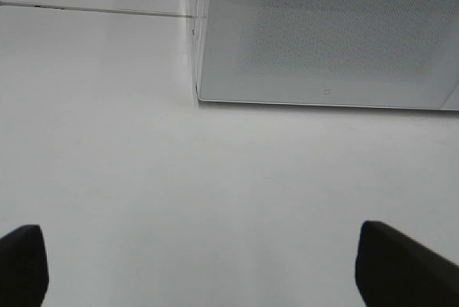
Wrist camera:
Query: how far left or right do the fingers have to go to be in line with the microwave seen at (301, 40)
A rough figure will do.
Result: 12 centimeters right
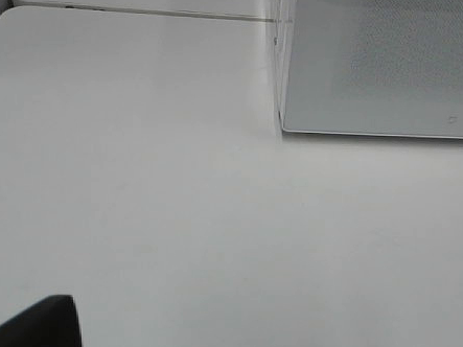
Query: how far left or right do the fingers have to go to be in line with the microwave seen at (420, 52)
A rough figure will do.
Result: 12 centimeters right
